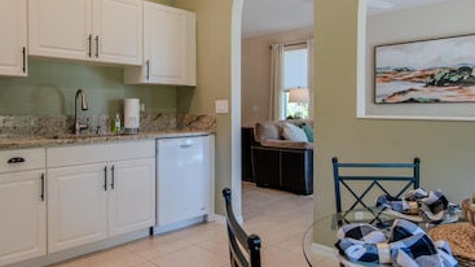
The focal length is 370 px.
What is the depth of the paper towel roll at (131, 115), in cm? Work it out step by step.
Opposite edges: (131, 97), (131, 131)
Physical size ≈ 33.0 cm
Apparent size = 131 - 97 = 34 px
Depth = focal length × physical size / apparent size = 370 × 33.0 / 34 = 359.1 cm
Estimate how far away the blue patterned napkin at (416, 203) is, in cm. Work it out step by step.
Opposite edges: (377, 199), (455, 208)
Physical size ≈ 33.3 cm
Apparent size = √((455 - 377)² + (208 - 199)²) = 79 px
Depth = focal length × physical size / apparent size = 370 × 33.3 / 79 = 156.0 cm
